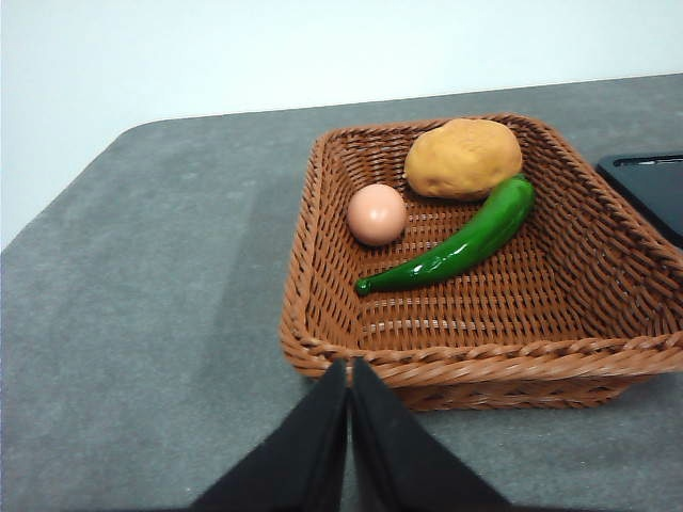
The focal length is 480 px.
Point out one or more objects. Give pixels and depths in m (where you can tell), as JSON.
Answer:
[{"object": "bench", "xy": [128, 277], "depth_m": 0.367}, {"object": "basket", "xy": [320, 331]}]

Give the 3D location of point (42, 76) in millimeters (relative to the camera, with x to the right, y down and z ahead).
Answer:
(-412, -242, 650)

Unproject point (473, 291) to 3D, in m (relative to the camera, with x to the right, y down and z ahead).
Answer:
(0.078, 0.022, 0.307)

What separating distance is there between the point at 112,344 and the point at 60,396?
43 mm

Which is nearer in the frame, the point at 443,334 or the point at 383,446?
the point at 383,446

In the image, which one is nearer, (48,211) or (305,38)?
(48,211)

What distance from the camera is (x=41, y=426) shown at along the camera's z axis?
0.26 metres

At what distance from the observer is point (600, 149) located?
497 millimetres

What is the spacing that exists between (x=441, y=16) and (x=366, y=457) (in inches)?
25.84

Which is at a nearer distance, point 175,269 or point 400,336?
point 400,336

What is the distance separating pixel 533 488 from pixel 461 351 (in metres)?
0.07

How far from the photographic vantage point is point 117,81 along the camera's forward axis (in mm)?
660

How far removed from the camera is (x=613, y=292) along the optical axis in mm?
261

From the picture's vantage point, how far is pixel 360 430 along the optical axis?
0.334 feet

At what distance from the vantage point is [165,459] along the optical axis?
236 millimetres

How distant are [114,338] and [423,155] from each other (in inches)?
9.90

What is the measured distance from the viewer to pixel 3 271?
1.277 ft

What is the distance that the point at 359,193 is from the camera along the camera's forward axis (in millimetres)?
346
